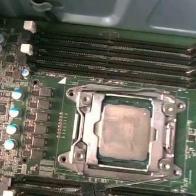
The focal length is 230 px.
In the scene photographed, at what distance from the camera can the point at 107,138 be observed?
18.9 cm

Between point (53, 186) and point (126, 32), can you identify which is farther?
point (126, 32)

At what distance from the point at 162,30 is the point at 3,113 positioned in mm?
155

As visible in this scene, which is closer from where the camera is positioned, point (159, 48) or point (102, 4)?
point (102, 4)

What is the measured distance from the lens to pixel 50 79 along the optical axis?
20.0cm

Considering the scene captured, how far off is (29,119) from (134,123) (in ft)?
0.285

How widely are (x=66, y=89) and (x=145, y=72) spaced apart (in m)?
0.070

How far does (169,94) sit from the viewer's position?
0.673 feet

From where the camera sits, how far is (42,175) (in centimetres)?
18.7

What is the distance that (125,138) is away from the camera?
189mm

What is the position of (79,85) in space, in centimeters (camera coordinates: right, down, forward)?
(-1.6, -1.1, 20.1)

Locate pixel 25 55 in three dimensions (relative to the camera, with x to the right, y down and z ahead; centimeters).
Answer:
(-5.9, -3.5, 18.7)

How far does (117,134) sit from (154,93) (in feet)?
0.160

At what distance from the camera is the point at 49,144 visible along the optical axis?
7.52 inches

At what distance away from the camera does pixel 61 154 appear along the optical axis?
0.190 meters

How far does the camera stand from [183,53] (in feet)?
0.690
